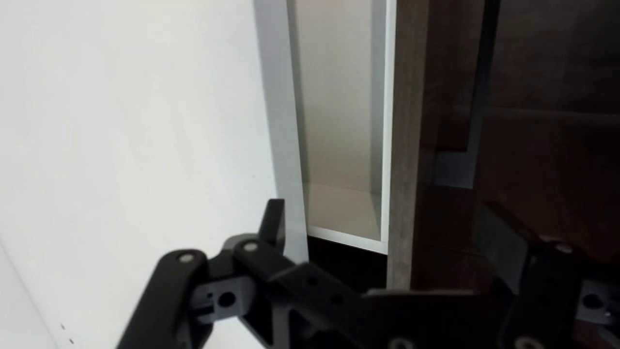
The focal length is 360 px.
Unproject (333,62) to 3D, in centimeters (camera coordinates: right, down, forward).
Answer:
(2.2, -11.7, 36.6)

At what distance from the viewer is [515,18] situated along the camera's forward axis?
2.862ft

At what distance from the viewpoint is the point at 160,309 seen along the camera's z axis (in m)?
0.09

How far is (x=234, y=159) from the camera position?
0.856 ft

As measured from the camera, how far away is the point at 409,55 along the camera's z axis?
0.22 metres

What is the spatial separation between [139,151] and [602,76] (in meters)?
1.01

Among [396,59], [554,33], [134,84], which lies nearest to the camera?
[396,59]

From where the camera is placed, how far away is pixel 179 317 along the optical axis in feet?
0.28

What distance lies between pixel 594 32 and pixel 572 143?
11.71 inches

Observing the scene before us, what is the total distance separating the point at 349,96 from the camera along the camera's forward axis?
375 millimetres

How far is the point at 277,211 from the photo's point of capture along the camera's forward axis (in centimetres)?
14.3

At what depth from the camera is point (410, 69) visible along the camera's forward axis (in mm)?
220

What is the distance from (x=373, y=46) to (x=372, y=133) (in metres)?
0.09

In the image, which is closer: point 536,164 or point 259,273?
point 259,273

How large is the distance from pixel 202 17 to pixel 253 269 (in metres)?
0.18

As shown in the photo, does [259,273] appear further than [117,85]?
No

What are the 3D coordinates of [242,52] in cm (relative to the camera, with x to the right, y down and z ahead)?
(-4.4, -7.7, 22.2)

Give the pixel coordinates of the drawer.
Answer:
(344, 125)
